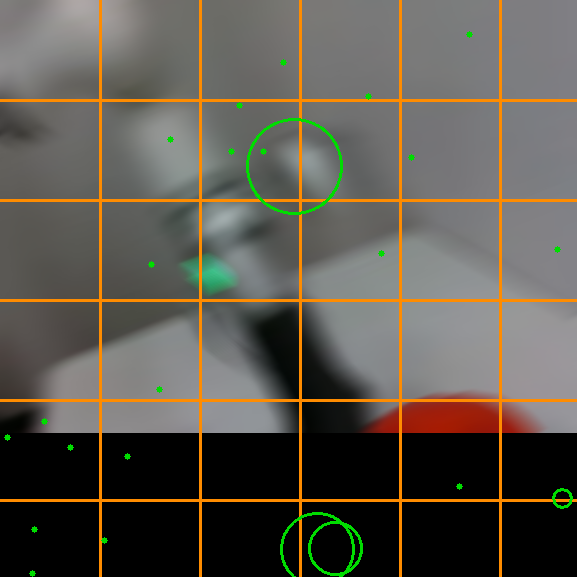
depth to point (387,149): 88.0 cm
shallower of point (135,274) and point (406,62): Point (406,62)
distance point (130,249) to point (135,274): 6.6 cm
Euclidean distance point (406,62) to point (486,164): 19.3 cm
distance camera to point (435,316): 65.5 cm
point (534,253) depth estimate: 63.5 cm
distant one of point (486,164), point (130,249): Point (130,249)
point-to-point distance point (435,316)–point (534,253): 13.4 cm
